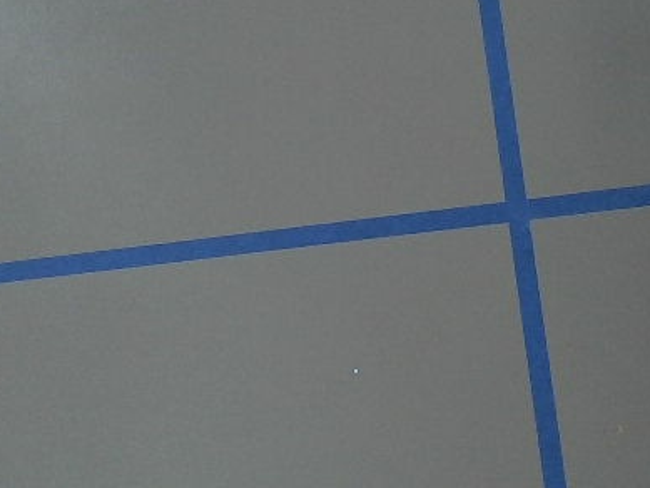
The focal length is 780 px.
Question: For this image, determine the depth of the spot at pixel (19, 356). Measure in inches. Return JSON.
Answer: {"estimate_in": 15.5}

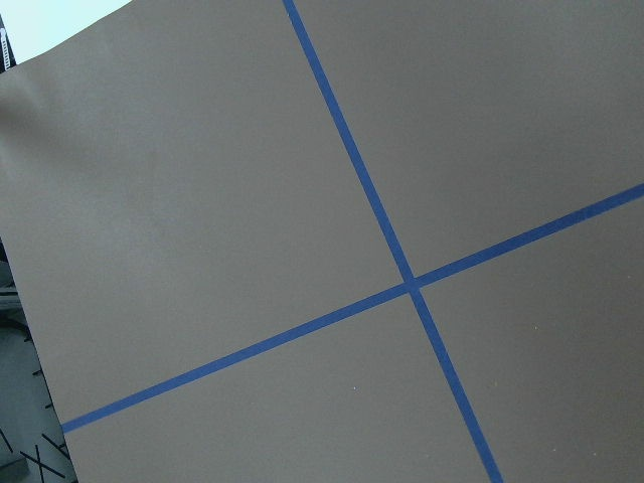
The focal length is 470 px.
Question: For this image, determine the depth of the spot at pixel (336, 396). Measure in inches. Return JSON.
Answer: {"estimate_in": 17.3}

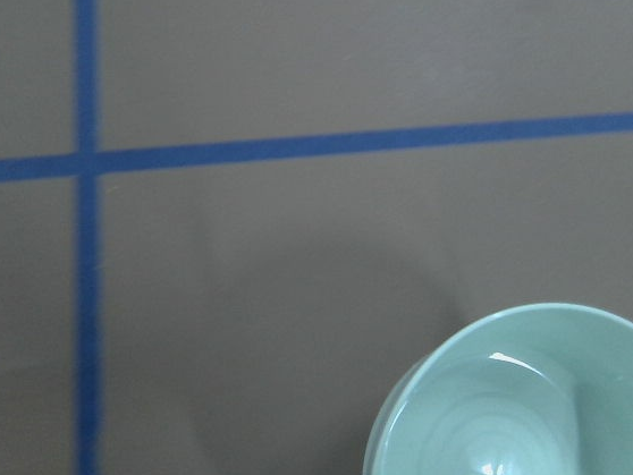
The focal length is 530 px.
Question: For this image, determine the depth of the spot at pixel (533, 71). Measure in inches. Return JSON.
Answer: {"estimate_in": 10.4}

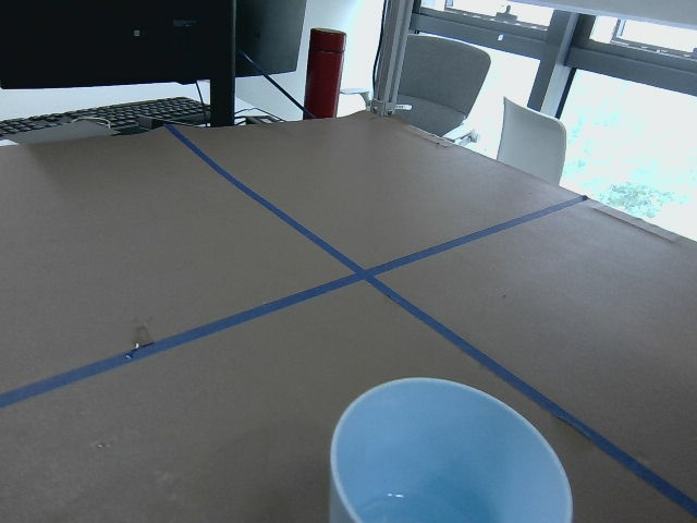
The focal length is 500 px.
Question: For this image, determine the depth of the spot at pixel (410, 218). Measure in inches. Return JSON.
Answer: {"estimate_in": 21.0}

